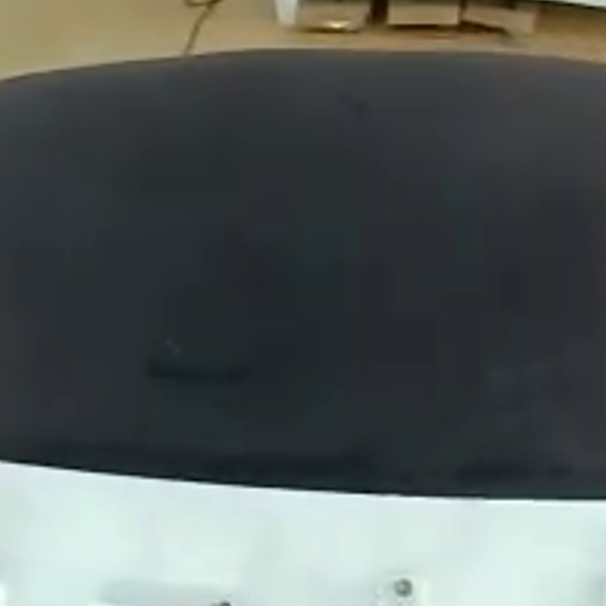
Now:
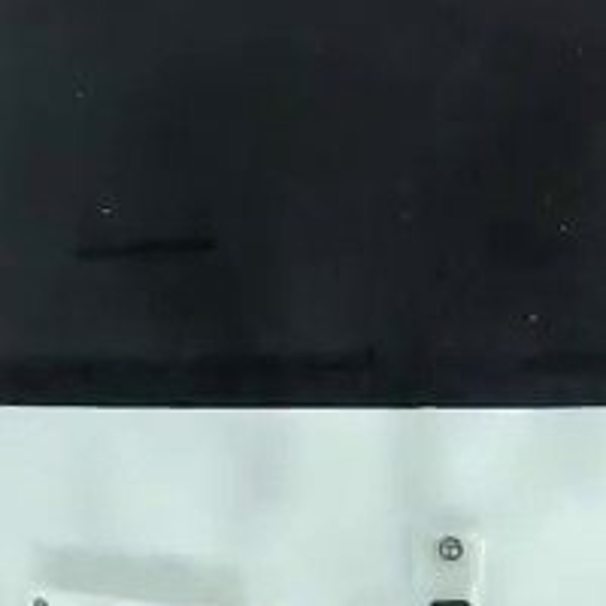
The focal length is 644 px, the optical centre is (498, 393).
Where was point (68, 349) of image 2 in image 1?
[133, 432]
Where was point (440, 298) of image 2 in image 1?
[408, 421]
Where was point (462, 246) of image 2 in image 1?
[424, 386]
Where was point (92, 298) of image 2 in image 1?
[155, 398]
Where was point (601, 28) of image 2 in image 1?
[534, 229]
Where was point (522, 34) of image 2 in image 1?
[476, 233]
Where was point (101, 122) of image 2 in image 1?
[167, 269]
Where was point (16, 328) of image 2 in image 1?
[91, 412]
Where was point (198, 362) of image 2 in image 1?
[233, 452]
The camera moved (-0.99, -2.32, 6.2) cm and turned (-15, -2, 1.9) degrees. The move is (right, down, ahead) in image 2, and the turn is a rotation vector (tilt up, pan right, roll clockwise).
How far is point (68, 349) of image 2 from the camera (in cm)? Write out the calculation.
Same point in image 1: (133, 432)
Lens distortion: too large to triangulate
Depth ~ 13.9 cm
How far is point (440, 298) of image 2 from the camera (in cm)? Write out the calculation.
Same point in image 1: (408, 421)
Lens distortion: small
With the camera's turn undone = (408, 421) rotated by (15, 2, -1.9) degrees = (427, 253)
Parallax in y = 253 - 298 = -45 px
Pixels from centre = 253 - 393 = -140 px
Depth = (focal length * move down - pixels from centre * move ahead) / parallax = (644 * (-2.32) - (-140) * 6.2) / (-45) = (-1494.08 - (-868)) / (-45) = -626.08 / (-45) = 13.9 cm
